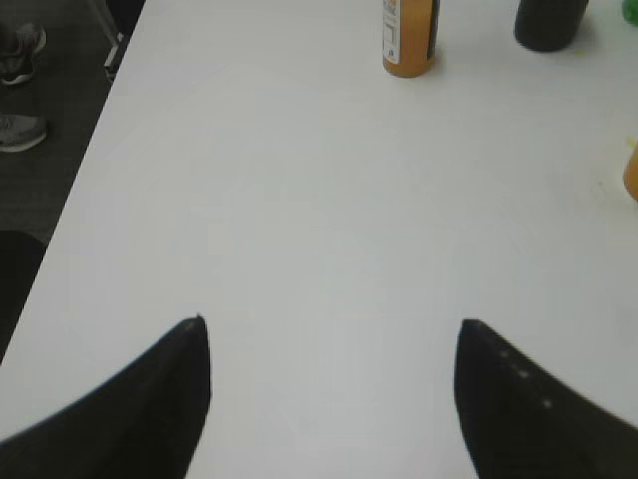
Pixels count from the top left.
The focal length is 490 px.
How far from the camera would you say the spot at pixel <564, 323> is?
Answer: 12.5 inches
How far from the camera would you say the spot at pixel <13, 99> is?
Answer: 67.2 inches
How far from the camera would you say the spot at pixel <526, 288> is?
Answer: 13.1 inches
